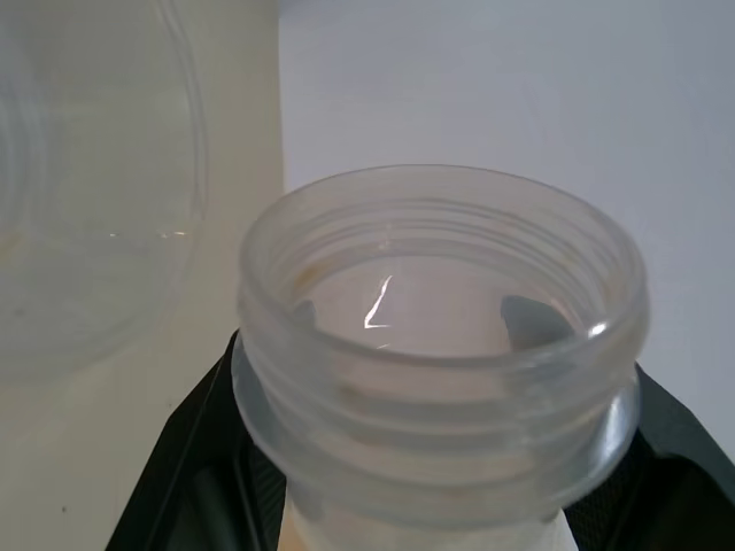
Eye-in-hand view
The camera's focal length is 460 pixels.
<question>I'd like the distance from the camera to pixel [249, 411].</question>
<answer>About 6.7 cm.</answer>
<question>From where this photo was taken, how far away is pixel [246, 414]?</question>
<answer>About 6.6 cm.</answer>
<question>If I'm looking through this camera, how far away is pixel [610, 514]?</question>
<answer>About 6.6 cm.</answer>
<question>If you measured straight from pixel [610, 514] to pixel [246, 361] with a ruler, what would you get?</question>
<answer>About 5.9 cm.</answer>
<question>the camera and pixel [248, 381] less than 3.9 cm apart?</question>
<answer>No.</answer>
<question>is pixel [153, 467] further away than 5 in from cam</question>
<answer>No.</answer>
